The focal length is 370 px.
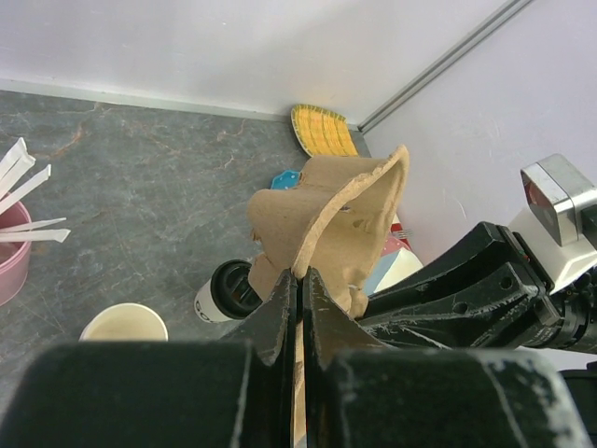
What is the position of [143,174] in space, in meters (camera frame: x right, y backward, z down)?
(-0.285, -0.645, -0.091)

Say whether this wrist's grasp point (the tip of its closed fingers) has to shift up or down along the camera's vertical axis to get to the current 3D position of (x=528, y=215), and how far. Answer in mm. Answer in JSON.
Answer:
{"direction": "up", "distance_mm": 26}

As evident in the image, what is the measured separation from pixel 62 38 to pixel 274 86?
414 millimetres

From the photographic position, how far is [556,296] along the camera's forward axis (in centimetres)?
24.1

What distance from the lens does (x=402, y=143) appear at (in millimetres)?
1070

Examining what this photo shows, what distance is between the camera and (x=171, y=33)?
0.61m

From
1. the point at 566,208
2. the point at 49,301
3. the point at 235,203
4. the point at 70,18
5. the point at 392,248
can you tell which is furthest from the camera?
the point at 392,248

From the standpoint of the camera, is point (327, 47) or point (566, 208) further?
point (327, 47)

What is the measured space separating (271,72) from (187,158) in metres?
0.26

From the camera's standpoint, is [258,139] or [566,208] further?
[258,139]

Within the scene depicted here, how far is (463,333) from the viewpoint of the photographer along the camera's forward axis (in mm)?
245

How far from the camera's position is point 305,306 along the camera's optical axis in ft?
0.32

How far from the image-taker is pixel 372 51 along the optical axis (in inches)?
32.89

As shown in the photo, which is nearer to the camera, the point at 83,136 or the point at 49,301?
the point at 49,301

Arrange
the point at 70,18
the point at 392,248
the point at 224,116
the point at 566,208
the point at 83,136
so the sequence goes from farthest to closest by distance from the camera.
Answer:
the point at 392,248 > the point at 224,116 > the point at 83,136 > the point at 70,18 > the point at 566,208

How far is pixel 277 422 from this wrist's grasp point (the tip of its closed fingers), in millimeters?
90

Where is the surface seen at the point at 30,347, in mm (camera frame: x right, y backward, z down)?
(-350, -462, 156)

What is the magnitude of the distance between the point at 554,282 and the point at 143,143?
660 millimetres

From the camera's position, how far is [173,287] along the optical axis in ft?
1.97

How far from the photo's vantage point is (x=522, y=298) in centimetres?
21.9

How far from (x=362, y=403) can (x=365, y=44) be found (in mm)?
886

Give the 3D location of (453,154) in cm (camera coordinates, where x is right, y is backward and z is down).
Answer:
(39.4, -95.9, -18.7)

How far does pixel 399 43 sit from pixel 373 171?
0.81 m

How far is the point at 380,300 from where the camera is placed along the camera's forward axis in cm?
27.0

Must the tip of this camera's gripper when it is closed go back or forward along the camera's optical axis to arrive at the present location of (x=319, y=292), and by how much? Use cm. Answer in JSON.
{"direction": "back", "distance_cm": 4.0}

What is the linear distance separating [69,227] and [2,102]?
22.0 cm

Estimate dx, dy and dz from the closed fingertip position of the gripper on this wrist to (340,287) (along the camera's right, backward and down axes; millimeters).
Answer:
(23, -59, 17)
